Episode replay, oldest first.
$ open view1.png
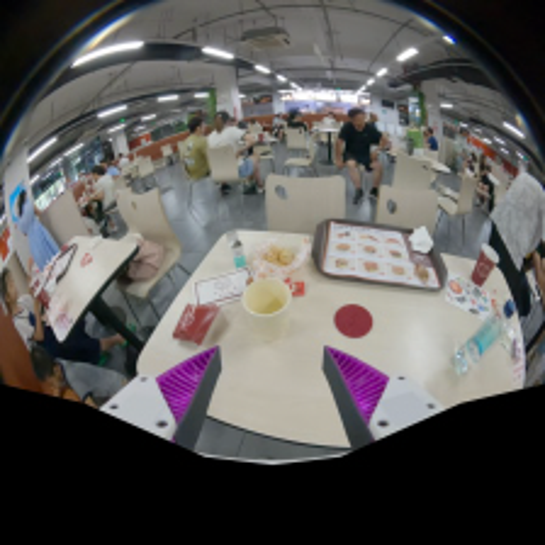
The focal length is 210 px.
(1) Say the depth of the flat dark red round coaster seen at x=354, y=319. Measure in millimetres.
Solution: About 442 millimetres
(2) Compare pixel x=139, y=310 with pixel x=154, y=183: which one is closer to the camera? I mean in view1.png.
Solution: Pixel x=139, y=310
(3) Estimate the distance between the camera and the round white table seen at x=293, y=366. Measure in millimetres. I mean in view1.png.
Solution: About 382 millimetres
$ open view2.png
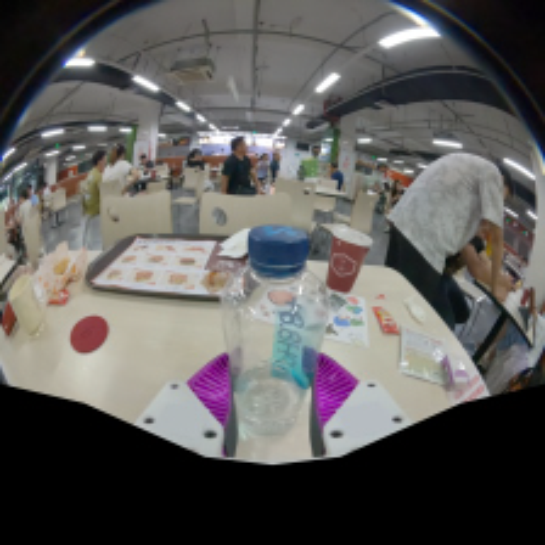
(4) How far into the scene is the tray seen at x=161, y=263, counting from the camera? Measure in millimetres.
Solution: About 448 millimetres
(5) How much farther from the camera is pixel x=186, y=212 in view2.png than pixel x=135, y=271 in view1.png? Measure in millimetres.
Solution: 2492 millimetres
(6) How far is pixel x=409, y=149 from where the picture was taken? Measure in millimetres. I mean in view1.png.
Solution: About 1693 millimetres
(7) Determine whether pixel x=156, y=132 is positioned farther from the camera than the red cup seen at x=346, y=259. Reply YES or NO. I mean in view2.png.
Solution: YES
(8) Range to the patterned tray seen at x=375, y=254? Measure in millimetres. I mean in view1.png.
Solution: About 584 millimetres
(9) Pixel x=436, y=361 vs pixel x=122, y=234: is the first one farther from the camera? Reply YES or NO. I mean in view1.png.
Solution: NO
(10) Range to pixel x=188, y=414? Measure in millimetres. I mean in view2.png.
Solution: About 66 millimetres
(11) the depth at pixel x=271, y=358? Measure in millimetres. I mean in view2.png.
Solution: About 93 millimetres
